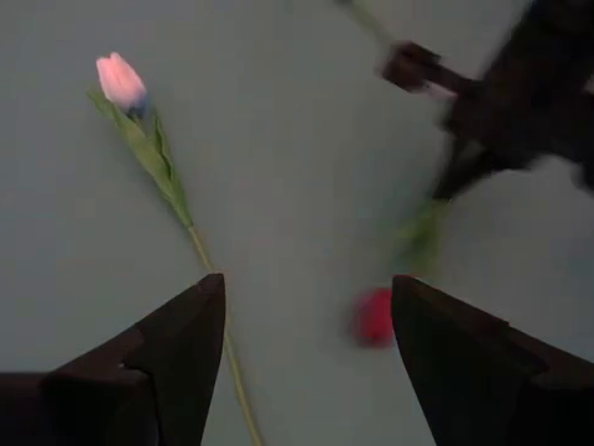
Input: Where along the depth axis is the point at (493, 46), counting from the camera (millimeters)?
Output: About 448 mm
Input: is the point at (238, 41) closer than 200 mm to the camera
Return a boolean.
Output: False
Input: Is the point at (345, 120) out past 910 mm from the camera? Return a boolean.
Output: False
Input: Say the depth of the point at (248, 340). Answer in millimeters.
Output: About 293 mm
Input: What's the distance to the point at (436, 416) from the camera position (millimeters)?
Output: About 85 mm
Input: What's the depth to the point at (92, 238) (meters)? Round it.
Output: About 0.29 m
